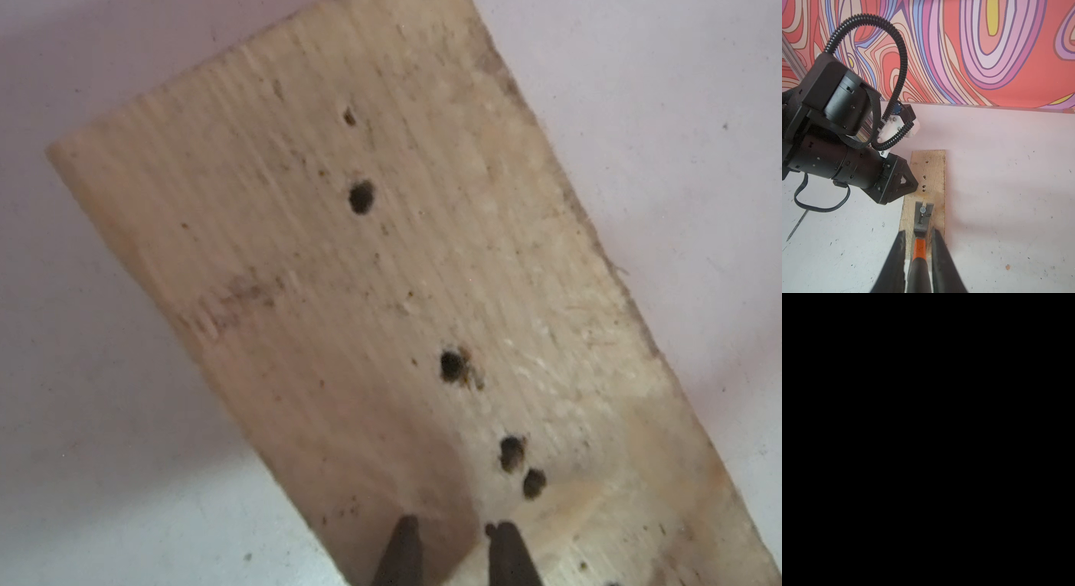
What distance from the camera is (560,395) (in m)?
0.11

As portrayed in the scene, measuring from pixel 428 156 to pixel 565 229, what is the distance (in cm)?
3.3

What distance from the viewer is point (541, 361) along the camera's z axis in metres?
0.11

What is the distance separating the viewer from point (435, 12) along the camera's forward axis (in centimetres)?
9.9

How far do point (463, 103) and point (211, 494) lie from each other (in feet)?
0.34

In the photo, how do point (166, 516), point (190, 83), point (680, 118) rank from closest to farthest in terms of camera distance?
1. point (190, 83)
2. point (166, 516)
3. point (680, 118)

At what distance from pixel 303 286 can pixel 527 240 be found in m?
0.05

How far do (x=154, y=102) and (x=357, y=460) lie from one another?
7.0cm

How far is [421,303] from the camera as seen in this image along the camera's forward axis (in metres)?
0.10

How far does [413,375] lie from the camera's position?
0.10 meters

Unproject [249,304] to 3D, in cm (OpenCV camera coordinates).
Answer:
(-2.5, 0.2, 9.6)

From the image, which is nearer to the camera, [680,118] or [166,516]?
[166,516]

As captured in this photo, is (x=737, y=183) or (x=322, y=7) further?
(x=737, y=183)

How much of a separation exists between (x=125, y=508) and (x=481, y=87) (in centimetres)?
12.0

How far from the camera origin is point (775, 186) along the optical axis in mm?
161

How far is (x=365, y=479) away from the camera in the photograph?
0.10 metres

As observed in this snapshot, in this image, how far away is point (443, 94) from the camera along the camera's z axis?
3.96 inches

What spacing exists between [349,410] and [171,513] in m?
0.06

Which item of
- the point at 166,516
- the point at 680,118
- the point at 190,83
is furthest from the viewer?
the point at 680,118

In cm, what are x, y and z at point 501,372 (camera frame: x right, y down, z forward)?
(2.3, 1.5, 10.6)

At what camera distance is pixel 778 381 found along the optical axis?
0.17m

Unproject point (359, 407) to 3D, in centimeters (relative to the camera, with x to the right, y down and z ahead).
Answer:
(-0.5, 2.0, 10.0)

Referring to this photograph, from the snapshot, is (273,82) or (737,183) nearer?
(273,82)
